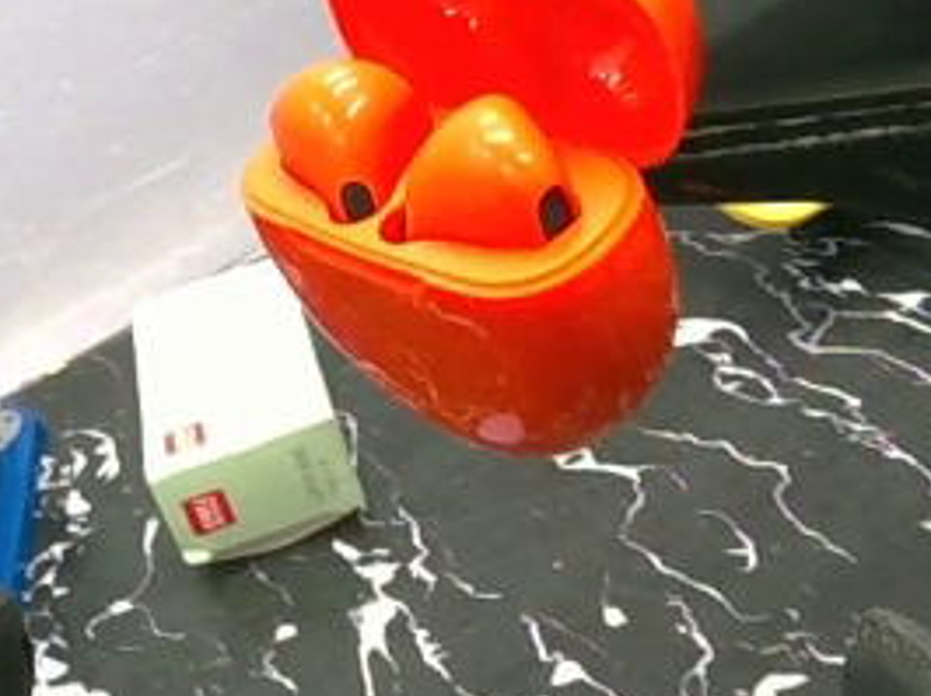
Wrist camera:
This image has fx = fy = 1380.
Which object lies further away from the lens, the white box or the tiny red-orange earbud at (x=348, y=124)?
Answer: the white box
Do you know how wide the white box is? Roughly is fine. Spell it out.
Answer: five centimetres
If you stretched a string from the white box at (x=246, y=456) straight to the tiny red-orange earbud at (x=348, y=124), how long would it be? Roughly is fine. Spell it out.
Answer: twenty-six centimetres
